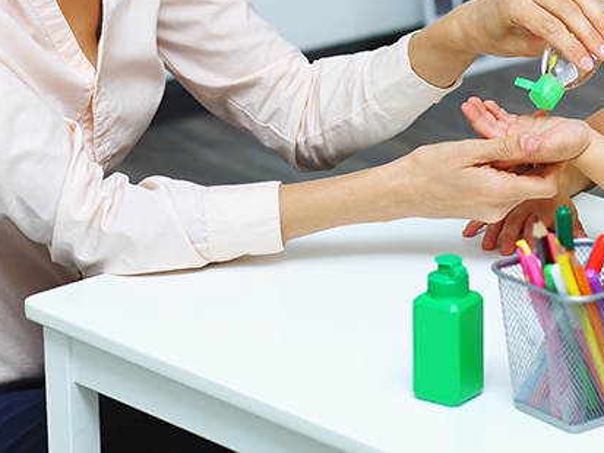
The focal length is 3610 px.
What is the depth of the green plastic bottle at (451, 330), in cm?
248.7
